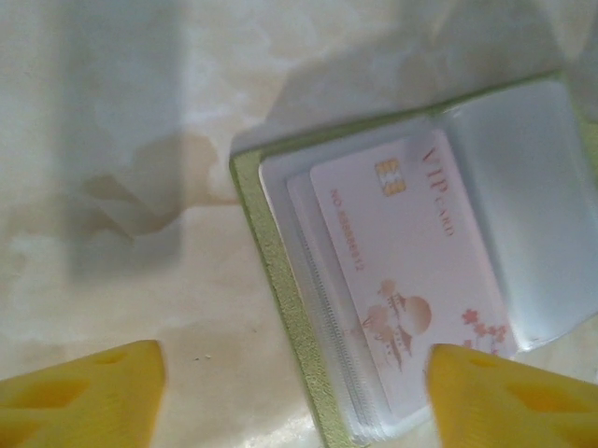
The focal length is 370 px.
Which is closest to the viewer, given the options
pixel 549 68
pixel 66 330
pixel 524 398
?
pixel 524 398

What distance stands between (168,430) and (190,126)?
9.1 cm

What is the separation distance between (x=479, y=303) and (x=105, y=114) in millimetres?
141

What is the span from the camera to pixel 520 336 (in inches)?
5.61

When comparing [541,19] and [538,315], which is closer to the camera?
[538,315]

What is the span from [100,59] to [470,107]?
0.435ft

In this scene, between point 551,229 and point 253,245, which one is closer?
point 253,245

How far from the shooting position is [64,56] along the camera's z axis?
0.343 feet

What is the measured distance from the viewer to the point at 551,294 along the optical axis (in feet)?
0.50

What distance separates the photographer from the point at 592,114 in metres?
0.18

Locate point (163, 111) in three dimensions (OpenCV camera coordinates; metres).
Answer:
(-0.040, -0.036, 0.113)

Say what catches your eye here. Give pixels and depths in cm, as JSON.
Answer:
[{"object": "pink VIP card", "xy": [411, 281], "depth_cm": 12.5}]

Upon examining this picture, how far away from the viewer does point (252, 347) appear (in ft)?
0.38

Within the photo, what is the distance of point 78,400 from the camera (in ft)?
0.21

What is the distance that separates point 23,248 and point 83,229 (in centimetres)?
1.5

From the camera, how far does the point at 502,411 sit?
0.06 m

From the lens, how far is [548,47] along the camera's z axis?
0.18 m

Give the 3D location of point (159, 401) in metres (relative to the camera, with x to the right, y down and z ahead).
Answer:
(-0.034, 0.044, 0.092)
